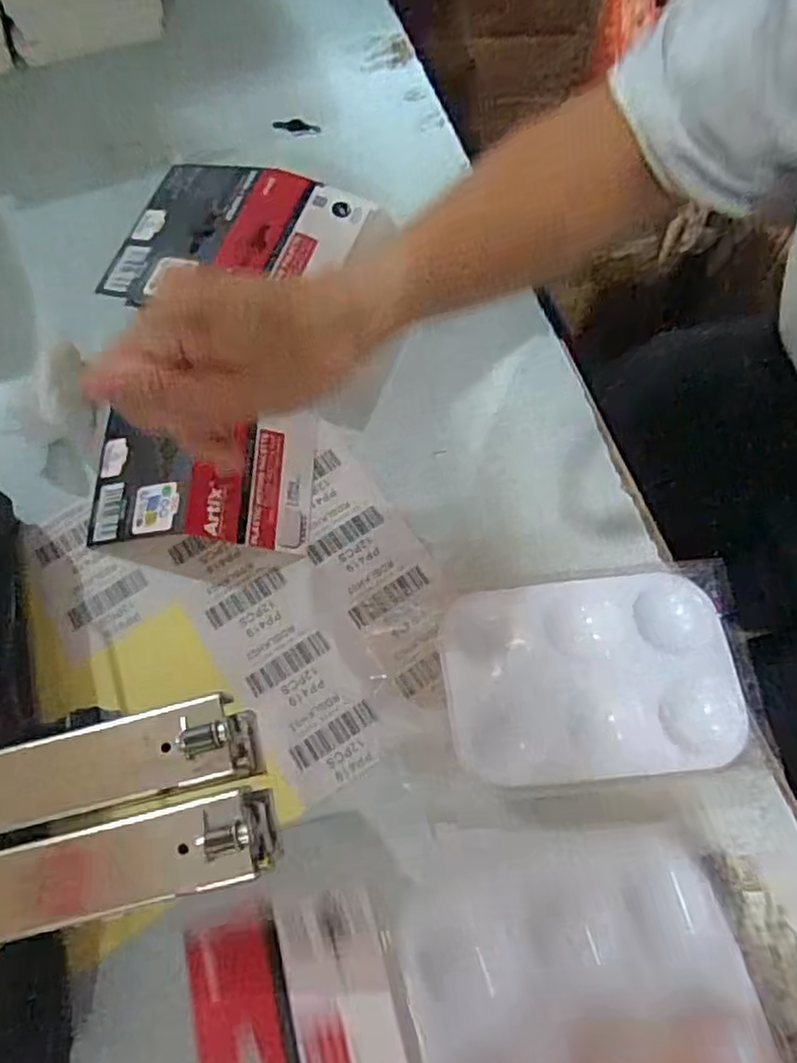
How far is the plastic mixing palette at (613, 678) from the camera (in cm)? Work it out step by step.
Opposite edges: (443, 674), (739, 676)
Real size ~ 13.5 cm
Apparent size = sqrt((739 - 443)**2 + (676 - 674)**2) = 296 px
Focal length ~ 690 px
Depth = focal length * real size / apparent size = 690 * 13.5 / 296 = 31.5 cm
